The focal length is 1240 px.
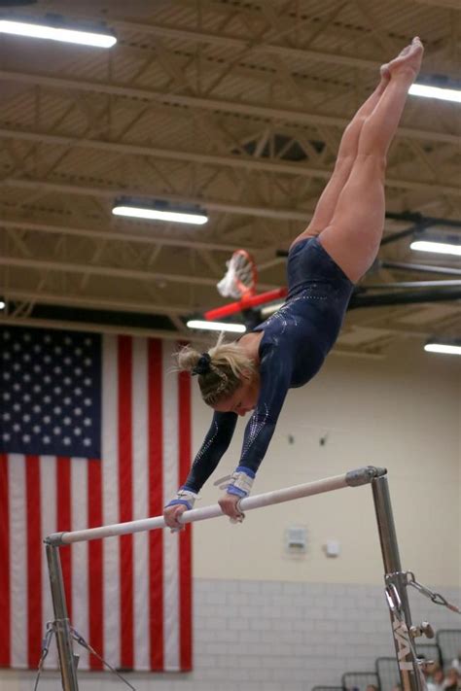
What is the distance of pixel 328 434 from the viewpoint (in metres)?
18.6

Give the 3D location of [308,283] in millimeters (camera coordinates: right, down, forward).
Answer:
(338, -268, 5352)

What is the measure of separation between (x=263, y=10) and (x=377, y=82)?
2458 millimetres

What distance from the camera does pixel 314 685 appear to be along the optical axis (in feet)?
57.6

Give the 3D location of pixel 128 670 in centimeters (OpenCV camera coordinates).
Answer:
(-136, 434, 1658)

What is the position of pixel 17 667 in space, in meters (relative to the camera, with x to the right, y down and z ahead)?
(-2.77, 4.18, 16.09)

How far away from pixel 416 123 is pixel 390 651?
813 centimetres

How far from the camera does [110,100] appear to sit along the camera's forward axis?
502 inches

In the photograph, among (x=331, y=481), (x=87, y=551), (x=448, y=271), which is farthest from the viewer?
(x=87, y=551)

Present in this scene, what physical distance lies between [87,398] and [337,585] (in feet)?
14.9

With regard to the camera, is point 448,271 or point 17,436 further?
point 17,436

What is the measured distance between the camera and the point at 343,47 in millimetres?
12461

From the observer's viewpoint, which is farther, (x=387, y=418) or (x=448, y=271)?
(x=387, y=418)

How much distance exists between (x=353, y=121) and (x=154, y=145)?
24.0 feet

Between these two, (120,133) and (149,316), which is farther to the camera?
(149,316)

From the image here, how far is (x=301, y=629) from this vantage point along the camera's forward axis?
1766 cm

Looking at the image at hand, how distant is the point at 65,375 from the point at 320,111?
6472 mm

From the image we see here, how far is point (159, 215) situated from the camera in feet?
44.4

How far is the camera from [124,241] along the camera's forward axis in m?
16.1

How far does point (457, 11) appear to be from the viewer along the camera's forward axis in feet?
38.9

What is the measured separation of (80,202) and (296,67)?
4.07 metres

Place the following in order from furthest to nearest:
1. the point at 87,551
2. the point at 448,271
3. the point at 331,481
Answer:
the point at 87,551
the point at 448,271
the point at 331,481

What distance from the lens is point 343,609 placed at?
17.9 meters
